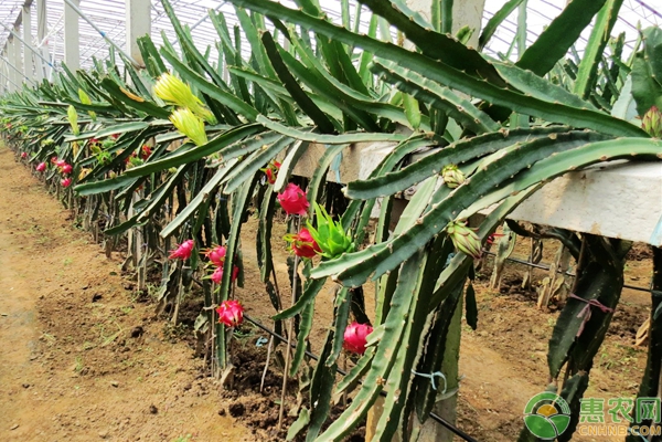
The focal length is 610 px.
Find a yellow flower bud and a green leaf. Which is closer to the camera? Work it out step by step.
Yellow flower bud: at (181, 96), depth ≈ 218.6 cm
Green leaf: at (328, 137), depth ≈ 184.4 cm
Depths: 184.4 < 218.6
Answer: green leaf
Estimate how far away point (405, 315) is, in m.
1.387
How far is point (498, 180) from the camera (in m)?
1.304
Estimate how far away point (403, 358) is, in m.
1.380
